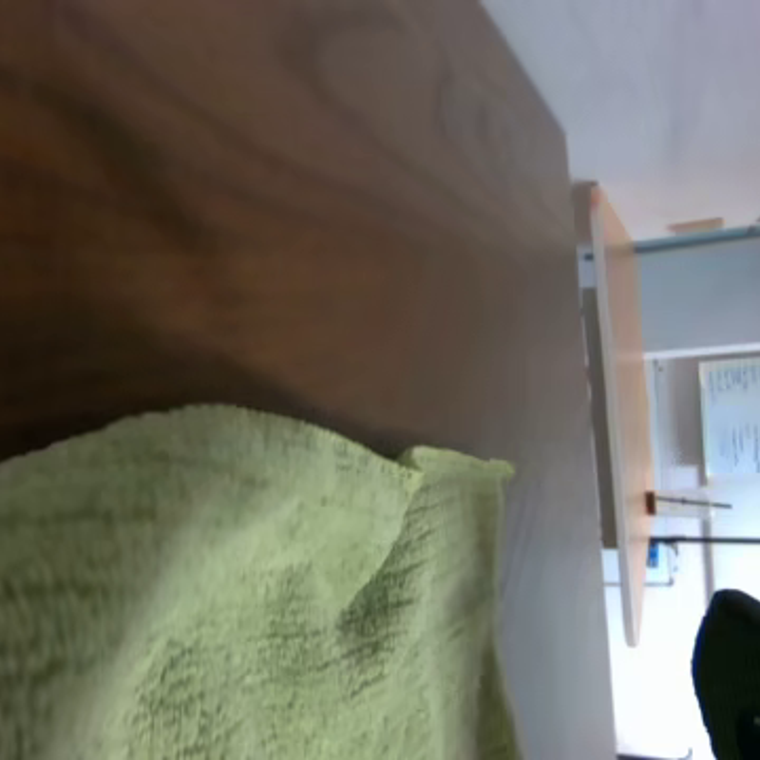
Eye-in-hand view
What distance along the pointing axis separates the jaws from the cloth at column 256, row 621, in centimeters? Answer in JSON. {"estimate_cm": 3.6}
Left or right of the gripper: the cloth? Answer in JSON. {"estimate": "left"}
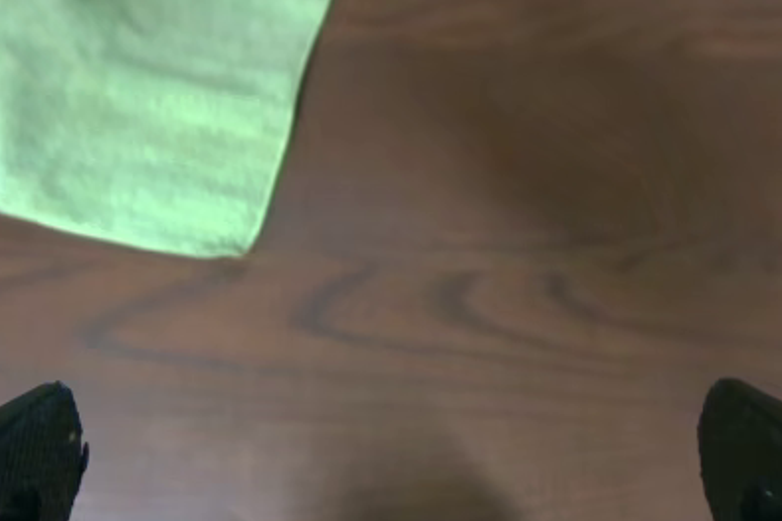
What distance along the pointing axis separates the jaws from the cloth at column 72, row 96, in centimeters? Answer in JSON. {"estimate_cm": 37.5}
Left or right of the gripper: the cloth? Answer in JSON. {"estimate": "left"}
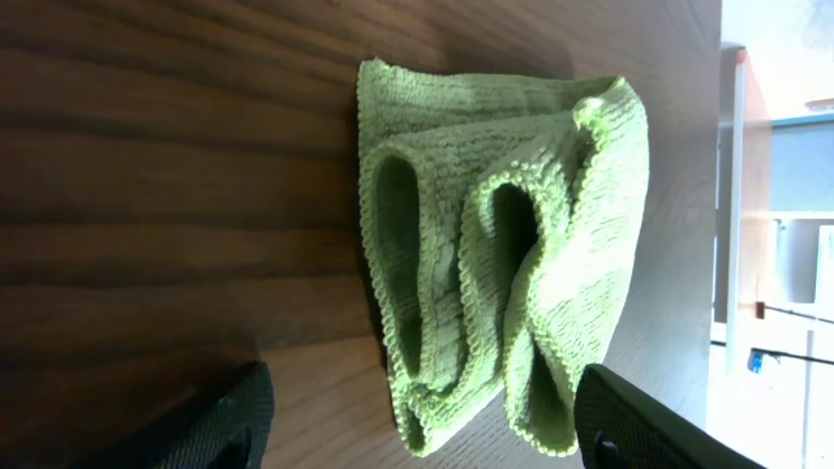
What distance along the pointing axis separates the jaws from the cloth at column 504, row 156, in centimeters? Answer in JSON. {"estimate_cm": 3.5}
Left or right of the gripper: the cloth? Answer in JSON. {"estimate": "right"}
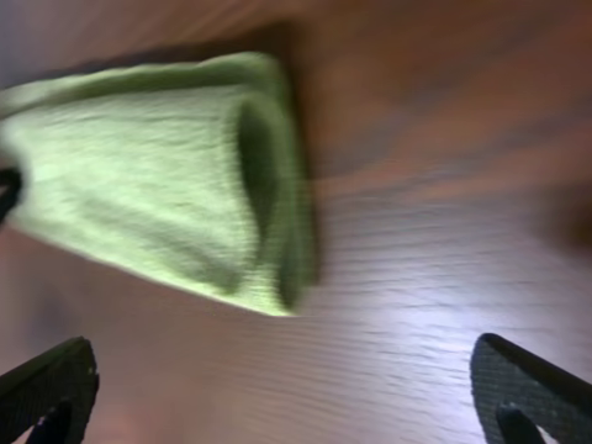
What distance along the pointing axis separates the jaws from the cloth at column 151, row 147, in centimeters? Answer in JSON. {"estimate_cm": 9.0}
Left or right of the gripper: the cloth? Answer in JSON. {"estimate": "left"}
